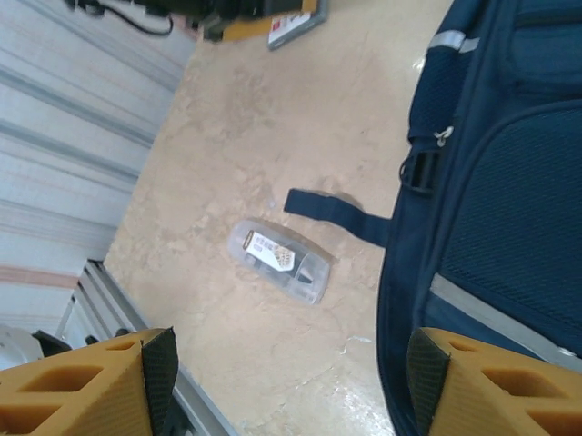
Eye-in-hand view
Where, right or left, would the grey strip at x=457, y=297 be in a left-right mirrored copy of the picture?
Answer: left
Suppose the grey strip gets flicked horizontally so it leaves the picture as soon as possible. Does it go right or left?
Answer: right
